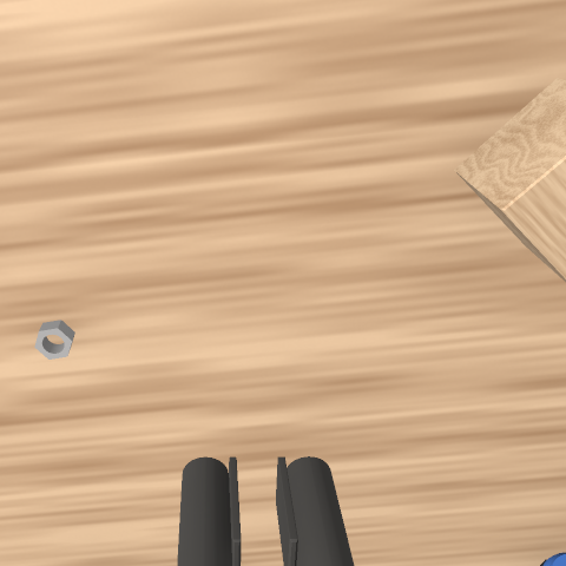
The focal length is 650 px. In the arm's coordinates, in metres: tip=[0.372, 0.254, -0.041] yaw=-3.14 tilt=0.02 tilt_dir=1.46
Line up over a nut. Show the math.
Nut: at (53, 348)
Spot straight below the gripper: (246, 362)
Error right in the picture ~ -0.056 m
Error up in the picture ~ 0.006 m
Picture right, in the arm's axes = (cos(yaw), sin(yaw)) = (cos(-3.14), sin(-3.14)) = (-1.000, -0.002)
Picture up, in the arm's axes = (-sin(yaw), cos(yaw)) = (0.002, -1.000)
Move = error right * picture right + error up * picture up = -0.056 * (-1.000, -0.002) + 0.006 * (0.002, -1.000) = (0.056, -0.006) m
Target = tip + move = (0.372, 0.254) + (0.056, -0.006) = (0.428, 0.248) m
Distance to move = sqrt(0.056**2 + (-0.006)**2) = 0.056 m
Lined up already (within 0.02 m)? 0.056 >= 0.02, so no
